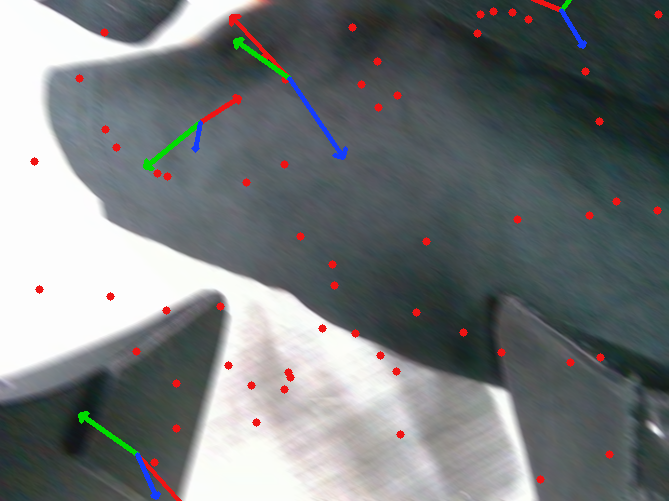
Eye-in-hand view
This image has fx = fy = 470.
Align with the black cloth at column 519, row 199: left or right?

Right for the black cloth at column 519, row 199.

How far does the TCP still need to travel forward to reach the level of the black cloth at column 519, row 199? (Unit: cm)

The black cloth at column 519, row 199 is 3 centimeters ahead.

